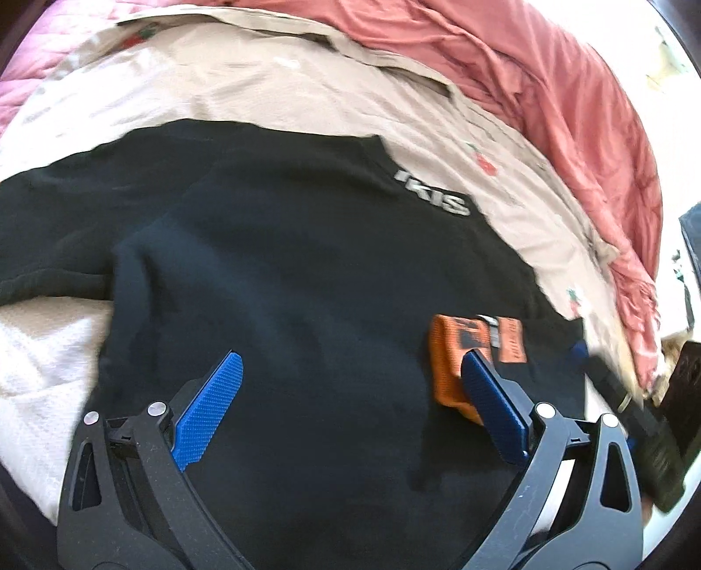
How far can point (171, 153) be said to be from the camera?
0.15 meters

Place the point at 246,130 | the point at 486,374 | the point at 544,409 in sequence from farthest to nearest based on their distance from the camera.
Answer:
the point at 246,130
the point at 486,374
the point at 544,409

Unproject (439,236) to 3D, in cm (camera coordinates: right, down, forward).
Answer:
(8.1, -4.0, 23.3)

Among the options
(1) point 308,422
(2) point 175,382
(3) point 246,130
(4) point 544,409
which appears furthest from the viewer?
(3) point 246,130

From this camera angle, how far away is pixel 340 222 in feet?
0.64

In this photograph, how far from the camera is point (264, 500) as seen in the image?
3.94 inches

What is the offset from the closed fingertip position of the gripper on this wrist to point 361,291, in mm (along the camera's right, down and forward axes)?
(8, -27, 50)

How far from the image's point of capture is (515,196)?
352 millimetres

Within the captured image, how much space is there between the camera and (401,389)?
164 mm

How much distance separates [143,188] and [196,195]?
42 mm

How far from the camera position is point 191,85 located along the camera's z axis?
193 mm

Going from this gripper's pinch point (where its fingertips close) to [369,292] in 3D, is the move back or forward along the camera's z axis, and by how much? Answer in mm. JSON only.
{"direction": "forward", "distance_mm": 52}

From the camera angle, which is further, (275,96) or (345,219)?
(275,96)

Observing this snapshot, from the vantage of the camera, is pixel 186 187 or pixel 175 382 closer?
pixel 175 382

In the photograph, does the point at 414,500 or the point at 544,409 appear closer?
the point at 544,409

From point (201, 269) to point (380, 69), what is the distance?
42.8 centimetres

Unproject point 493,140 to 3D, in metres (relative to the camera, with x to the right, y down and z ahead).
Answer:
(0.271, -0.264, 0.409)

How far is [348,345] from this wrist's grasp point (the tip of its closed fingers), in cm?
3.1

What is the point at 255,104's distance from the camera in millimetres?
217

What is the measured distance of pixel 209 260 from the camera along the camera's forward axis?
0.469 feet

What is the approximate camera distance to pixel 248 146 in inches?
7.18

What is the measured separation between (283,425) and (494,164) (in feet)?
1.48

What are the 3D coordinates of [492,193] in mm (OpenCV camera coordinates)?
(199, -121, 326)

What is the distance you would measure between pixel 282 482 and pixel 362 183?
0.720ft

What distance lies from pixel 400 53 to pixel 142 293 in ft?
1.66

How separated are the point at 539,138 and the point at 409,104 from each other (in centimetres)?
37.1

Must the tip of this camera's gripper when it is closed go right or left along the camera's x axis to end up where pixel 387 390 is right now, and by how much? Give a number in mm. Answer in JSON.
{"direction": "right", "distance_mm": 24}
